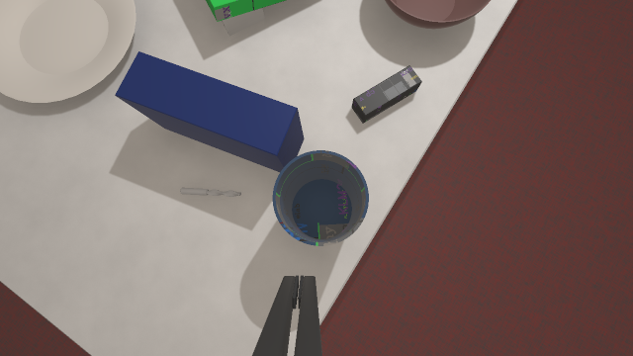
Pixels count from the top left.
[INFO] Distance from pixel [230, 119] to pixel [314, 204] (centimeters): 11.9
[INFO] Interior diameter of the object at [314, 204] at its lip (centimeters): 6.4
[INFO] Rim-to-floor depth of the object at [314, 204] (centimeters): 9.7
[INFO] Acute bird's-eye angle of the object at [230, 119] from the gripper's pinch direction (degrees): 21
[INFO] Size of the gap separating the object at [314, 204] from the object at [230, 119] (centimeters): 1.5
